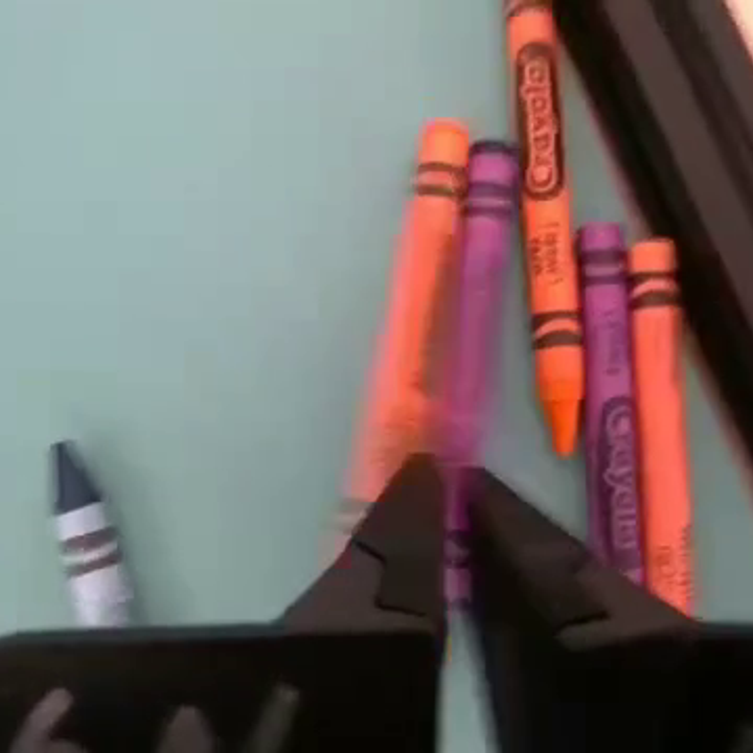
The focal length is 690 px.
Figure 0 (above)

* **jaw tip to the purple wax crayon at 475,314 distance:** 1.2 inches
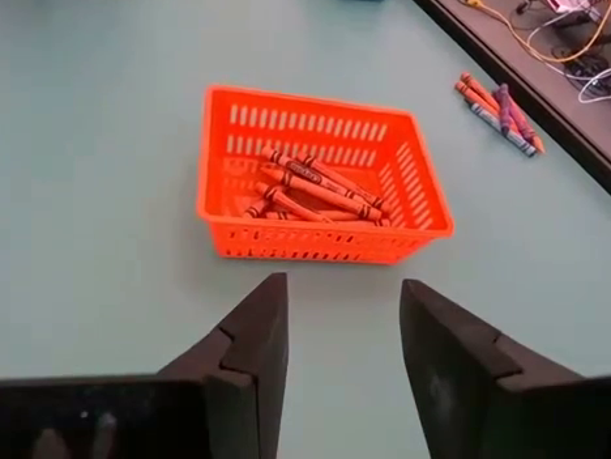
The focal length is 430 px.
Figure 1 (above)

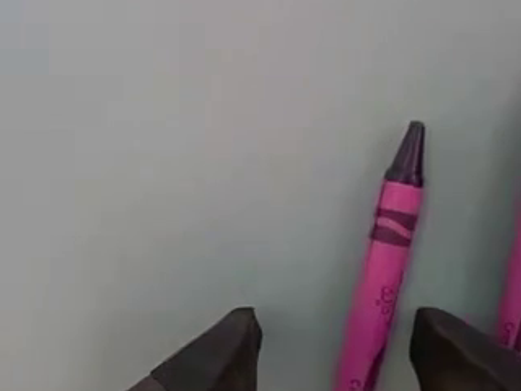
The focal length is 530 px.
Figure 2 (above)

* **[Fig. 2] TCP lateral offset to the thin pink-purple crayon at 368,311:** 0.2 inches right
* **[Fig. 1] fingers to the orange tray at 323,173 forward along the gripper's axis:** 8.2 inches
